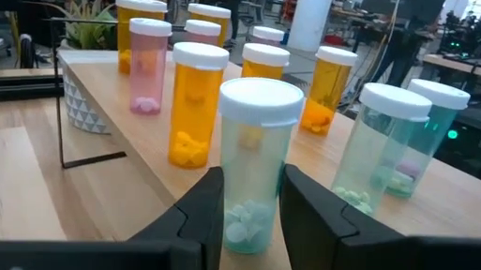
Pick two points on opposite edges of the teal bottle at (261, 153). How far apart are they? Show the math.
Real size ~ 6.6 cm
Edge pixels: (261, 78), (261, 252)
Size in pixels = 252 - 78 = 174 px
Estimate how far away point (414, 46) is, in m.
2.465
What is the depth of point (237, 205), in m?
0.106
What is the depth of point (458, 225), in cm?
15.4
